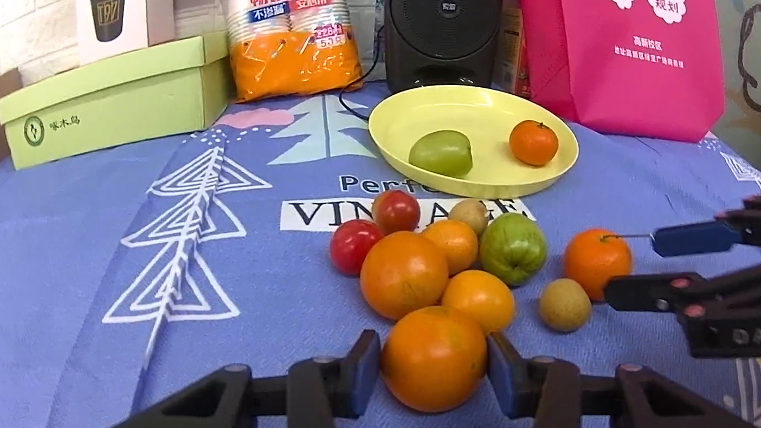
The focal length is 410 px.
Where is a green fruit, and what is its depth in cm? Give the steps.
Position in the image: (441, 152)
Endpoints: (414, 143), (472, 159)
Apparent span = sqrt((472 - 414)^2 + (159 - 143)^2) = 60 px
True span ≈ 4.5 cm
Depth = focal length * true span / apparent span = 410 * 4.5 / 60 = 30.8 cm
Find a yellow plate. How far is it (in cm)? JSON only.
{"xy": [434, 111], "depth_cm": 41.2}
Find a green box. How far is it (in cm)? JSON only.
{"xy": [115, 101], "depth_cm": 30.3}
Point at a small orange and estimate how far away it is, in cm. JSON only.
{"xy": [533, 142], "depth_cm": 33.6}
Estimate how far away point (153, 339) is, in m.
0.165
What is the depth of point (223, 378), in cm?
8.2
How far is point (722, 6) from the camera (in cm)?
57.6
